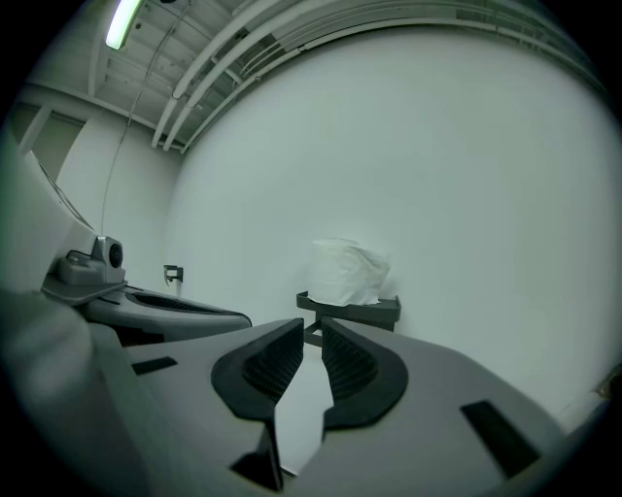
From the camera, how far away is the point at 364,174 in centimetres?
30.5

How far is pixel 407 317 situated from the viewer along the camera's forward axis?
232mm

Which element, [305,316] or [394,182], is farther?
[305,316]

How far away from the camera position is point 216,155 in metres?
0.773

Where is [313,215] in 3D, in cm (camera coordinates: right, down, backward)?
(0.4, -7.8, -35.6)

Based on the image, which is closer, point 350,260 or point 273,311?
point 350,260

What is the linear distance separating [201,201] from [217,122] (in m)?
0.989

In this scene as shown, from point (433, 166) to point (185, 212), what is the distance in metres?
1.415

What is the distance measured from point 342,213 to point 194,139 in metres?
2.238

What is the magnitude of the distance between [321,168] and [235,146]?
61.9 centimetres

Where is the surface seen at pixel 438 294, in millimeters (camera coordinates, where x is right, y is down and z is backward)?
(231, 87, -211)

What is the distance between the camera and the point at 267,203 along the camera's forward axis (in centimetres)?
44.0

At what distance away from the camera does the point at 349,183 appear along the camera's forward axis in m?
0.321

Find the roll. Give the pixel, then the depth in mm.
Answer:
(347, 272), 206 mm

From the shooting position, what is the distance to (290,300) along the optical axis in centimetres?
35.8

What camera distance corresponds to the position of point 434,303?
21.2 centimetres

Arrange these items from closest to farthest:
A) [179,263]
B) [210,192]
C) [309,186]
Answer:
[309,186] → [210,192] → [179,263]

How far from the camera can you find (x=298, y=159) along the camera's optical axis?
40.5cm
